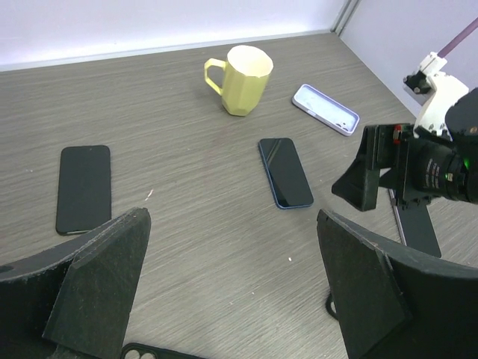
How far to the side of the end effector does the soft black phone case seen at column 135, row 347 lie?
Options: left: 4.7 in | right: 4.7 in
left: 4.7 in
Can you tell how far the soft black phone case seen at column 135, row 347 is from the camera?
Options: 98.8 in | 13.5 in | 26.3 in | 51.0 in
13.5 in
